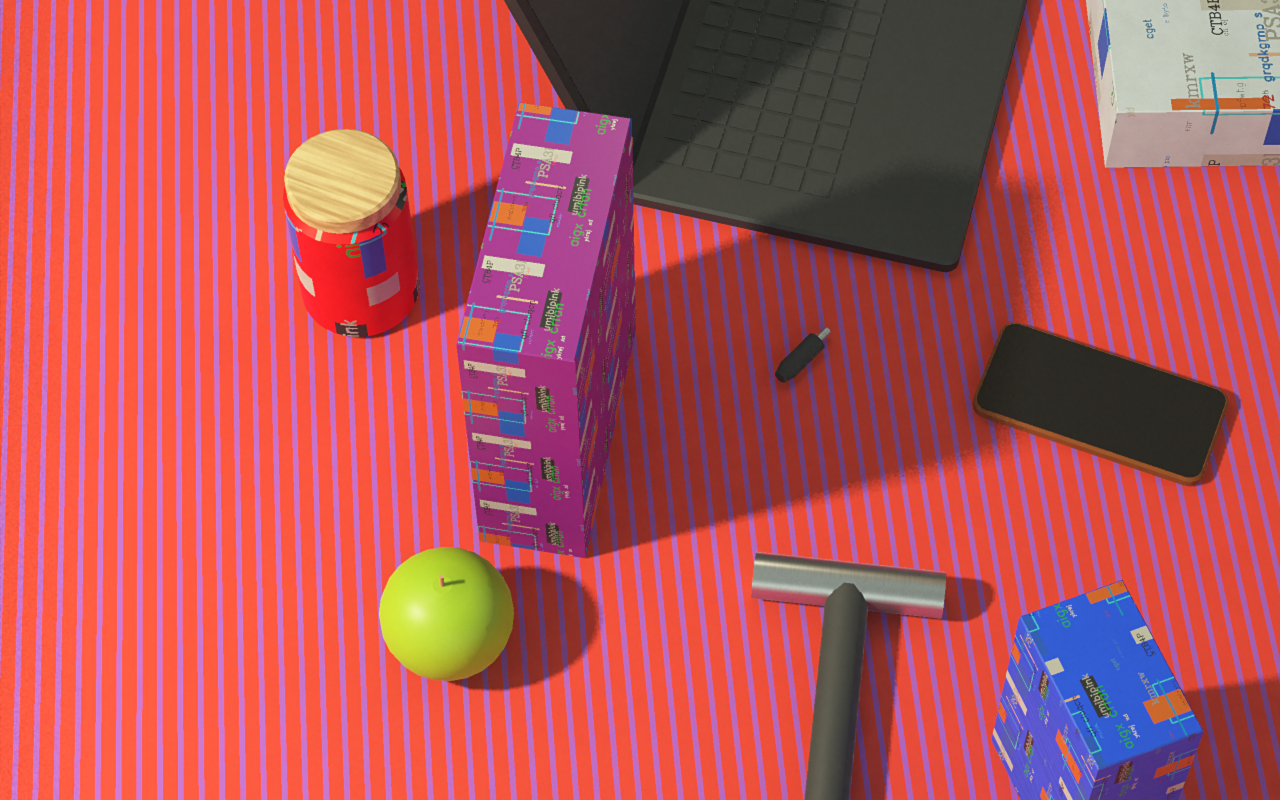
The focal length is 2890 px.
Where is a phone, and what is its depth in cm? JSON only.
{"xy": [1101, 403], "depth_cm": 173.8}
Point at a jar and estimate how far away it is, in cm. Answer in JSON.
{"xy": [351, 232], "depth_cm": 168.3}
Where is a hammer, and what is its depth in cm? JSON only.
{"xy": [842, 643], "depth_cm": 163.7}
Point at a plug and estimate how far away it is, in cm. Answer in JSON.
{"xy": [801, 355], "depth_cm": 175.3}
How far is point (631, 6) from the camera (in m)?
1.816
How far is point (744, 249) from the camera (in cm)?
180.8
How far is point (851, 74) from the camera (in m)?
1.862
